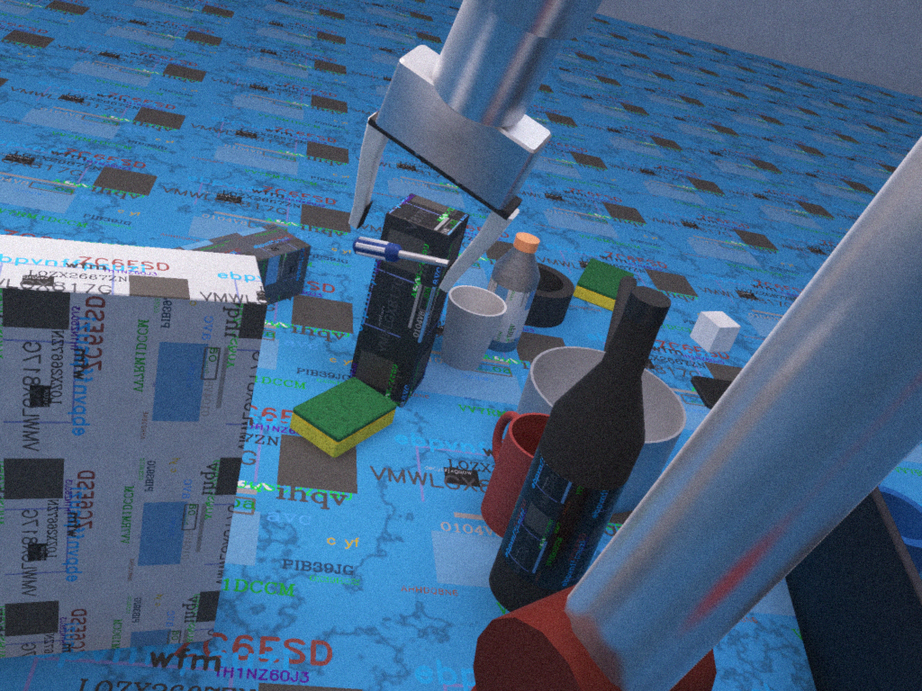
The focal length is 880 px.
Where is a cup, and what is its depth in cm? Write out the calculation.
Position in the image: (470, 327)
Endpoints: (447, 363), (483, 289)
Apparent size = √((483 - 447)² + (363 - 289)²) = 82 px
Actual size ≈ 10.2 cm
Depth = focal length · actual size / apparent size = 880 · 10.2 / 82 = 109.5 cm
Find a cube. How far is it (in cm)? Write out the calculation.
Position in the image: (715, 331)
Endpoints: (696, 322), (733, 341)
Apparent size = √((733 - 696)² + (341 - 322)²) = 42 px
Actual size ≈ 5.9 cm
Depth = focal length · actual size / apparent size = 880 · 5.9 / 42 = 123.6 cm
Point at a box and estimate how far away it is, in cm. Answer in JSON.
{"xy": [406, 298], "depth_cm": 90.2}
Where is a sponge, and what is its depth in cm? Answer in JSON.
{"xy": [600, 283], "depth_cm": 132.5}
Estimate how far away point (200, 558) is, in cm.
60.0
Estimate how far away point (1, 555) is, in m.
0.547
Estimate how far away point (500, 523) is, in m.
0.822
